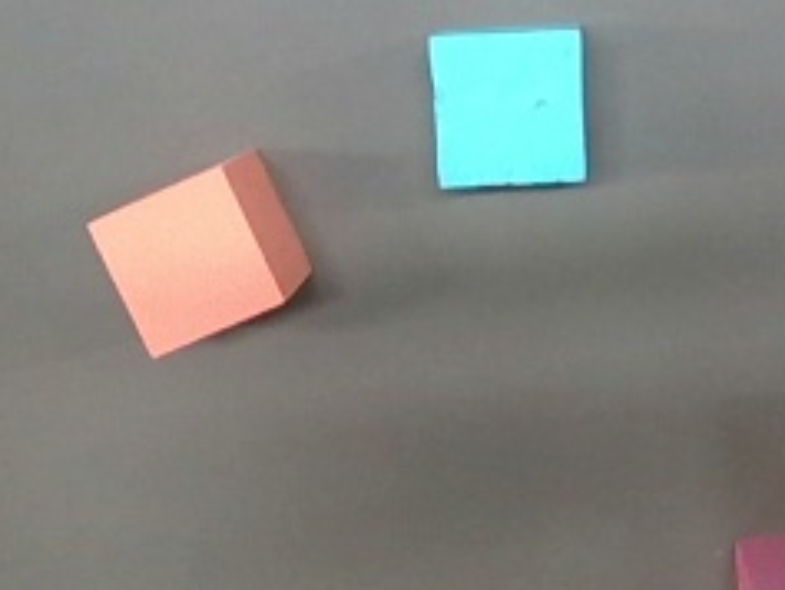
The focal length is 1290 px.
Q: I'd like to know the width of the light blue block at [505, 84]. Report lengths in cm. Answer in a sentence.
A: Width-wise, the light blue block at [505, 84] comes in at 5.6 cm.
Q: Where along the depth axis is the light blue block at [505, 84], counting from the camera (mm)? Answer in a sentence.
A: The camera is separated from the light blue block at [505, 84] by 493 mm.
